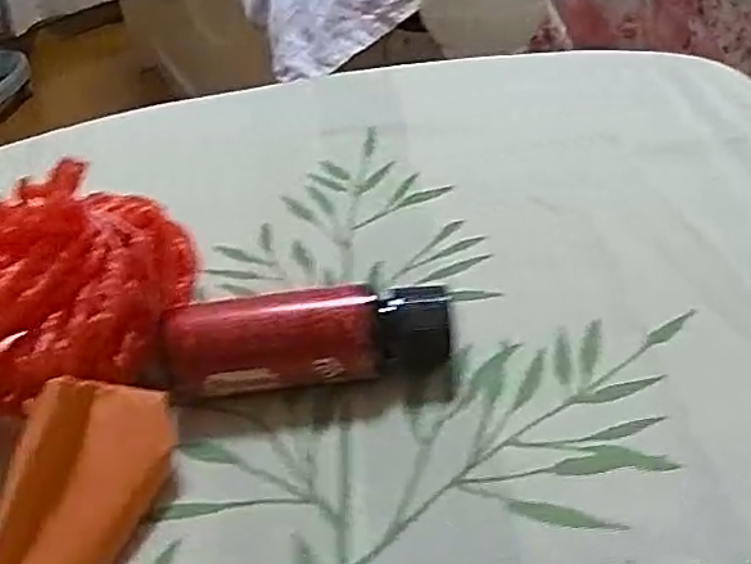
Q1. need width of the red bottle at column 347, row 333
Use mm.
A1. 22 mm

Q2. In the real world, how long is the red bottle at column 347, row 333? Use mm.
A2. 69 mm

